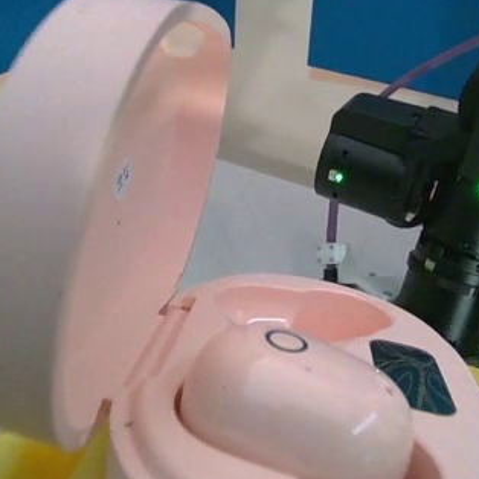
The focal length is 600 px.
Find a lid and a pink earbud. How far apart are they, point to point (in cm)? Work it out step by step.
Lid: at (89, 174), depth ≈ 5.1 cm
Pink earbud: at (272, 395), depth ≈ 5.6 cm
Difference in the image plane ≈ 2.6 cm
Depth difference = 5.6 - 5.1 = 0.5 cm
Total distance = √(difference in the image plane² + depth difference²) = √(2.6² + 0.5²) = 2.6 cm
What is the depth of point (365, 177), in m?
0.360
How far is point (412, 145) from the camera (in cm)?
34.7
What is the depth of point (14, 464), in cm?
6.4
